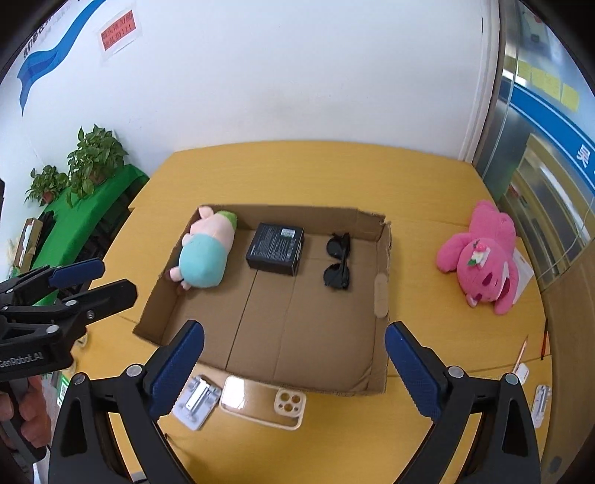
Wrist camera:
Estimate the distance that separates the spot at pixel (x=383, y=224) and the spot at pixel (x=410, y=303). In cm, please. A rough figure will do. Number only.
=> 18
Estimate the distance that separates the spot at pixel (x=141, y=215) and the spot at pixel (x=321, y=68). In cm, please. A rough figure will do. Number only.
=> 81
Estimate the distance that separates the spot at pixel (x=201, y=96) and the spot at pixel (x=335, y=423). In cm, please. A rough figure will do. Number only.
=> 109
Tell me the distance from the viewpoint to the spot at pixel (x=383, y=224). In cm, please. A rough figure will do. Number only.
=> 46
Give the depth of the spot at pixel (x=410, y=303) relative to the camera. In cm, please. A rough figure will do. Number only.
=> 42
